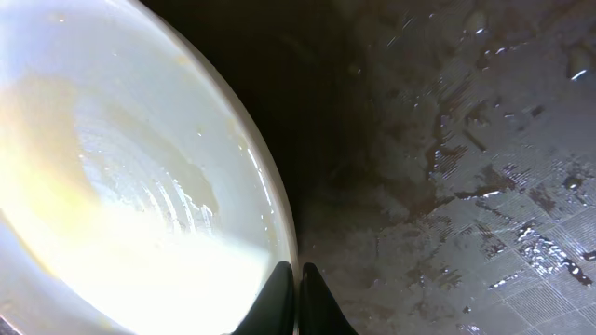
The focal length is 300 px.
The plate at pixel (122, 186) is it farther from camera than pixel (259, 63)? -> yes
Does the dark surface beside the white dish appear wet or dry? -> Wet
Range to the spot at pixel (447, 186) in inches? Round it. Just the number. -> 3
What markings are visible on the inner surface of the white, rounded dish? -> A set of curved, ripple-like lines is visible alongside a yellowish patch.
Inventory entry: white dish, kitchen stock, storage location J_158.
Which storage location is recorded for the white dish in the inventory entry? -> The recorded storage location is J_158.
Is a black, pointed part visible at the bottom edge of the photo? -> Yes, it is.
